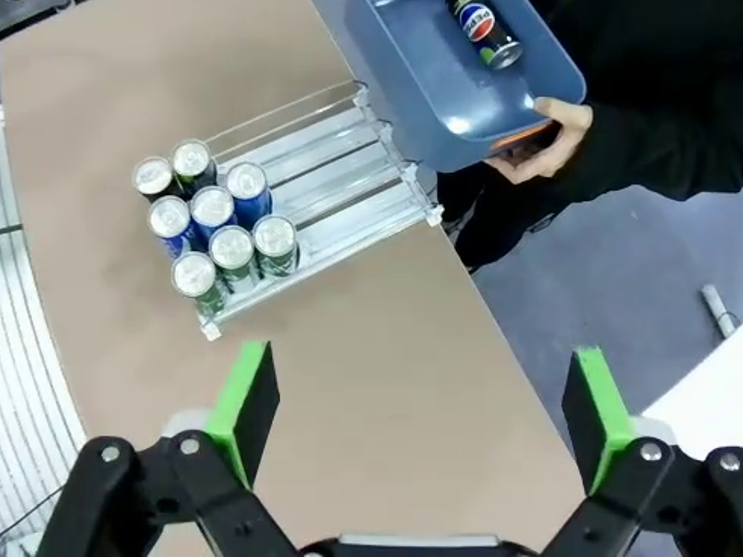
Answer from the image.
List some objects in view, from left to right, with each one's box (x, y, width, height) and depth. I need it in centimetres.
black soda can: [132, 156, 48, 47]; 63.1 cm
blue soda can: [148, 195, 52, 64]; 59.9 cm
black soda can: [171, 139, 47, 61]; 64.8 cm
blue soda can: [191, 186, 45, 56]; 61.5 cm
clear acrylic rack: [198, 82, 242, 257]; 81.4 cm
blue soda can: [225, 162, 47, 68]; 63.7 cm

